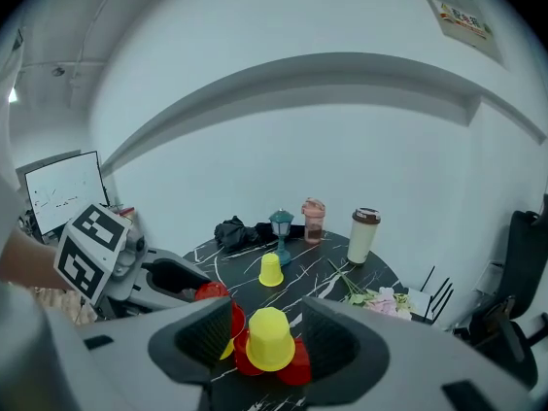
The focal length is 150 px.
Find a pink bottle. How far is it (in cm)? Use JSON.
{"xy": [313, 209], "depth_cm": 56.6}
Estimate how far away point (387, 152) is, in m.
0.494
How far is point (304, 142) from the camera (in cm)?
62.1
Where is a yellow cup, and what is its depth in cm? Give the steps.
Pixel: (270, 276)
Edge pixels: (271, 253), (271, 286)
Span in the image = 286 − 253 = 33 px
Actual span ≈ 9.8 cm
Distance = focal length × actual span / span in the image = 150 × 9.8 / 33 = 44.5 cm
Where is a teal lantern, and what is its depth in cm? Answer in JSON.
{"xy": [281, 220], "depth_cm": 43.7}
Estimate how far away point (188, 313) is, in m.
0.072
